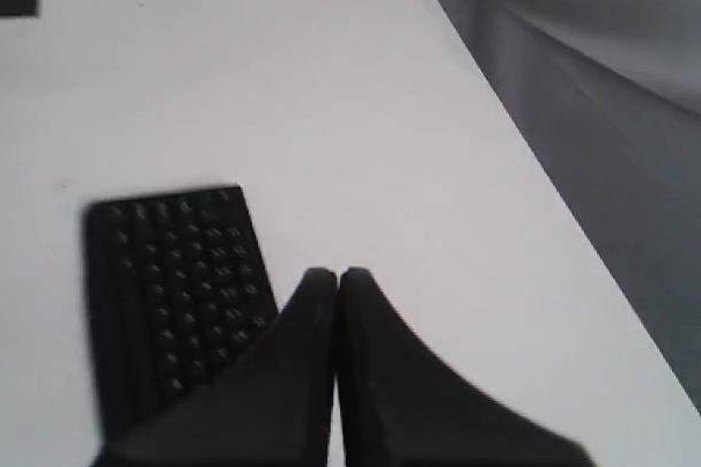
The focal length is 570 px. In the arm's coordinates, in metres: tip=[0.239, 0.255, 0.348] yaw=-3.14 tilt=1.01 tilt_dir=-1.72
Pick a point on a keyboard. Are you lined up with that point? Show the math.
Keyboard: pixel (181, 297)
Where the gripper would land if lowered straight down: below the picture
Error right in the picture ≈ -0.035 m
Error up in the picture ≈ 0.159 m
Picture right, in the arm's axes = (cos(yaw), sin(yaw)) = (cos(-3.14), sin(-3.14)) = (-1.000, -0.002)
Picture up, in the arm's axes = (-sin(yaw), cos(yaw)) = (0.002, -1.000)
Move = error right * picture right + error up * picture up = -0.035 * (-1.000, -0.002) + 0.159 * (0.002, -1.000) = (0.035, -0.159) m
Goal = tip + move = (0.239, 0.255) + (0.035, -0.159) = (0.274, 0.096) m
Length of the move = sqrt(0.035^2 + (-0.159)^2) = 0.163 m
Lined up (within 0.02 m)? 0.163 >= 0.02, so no
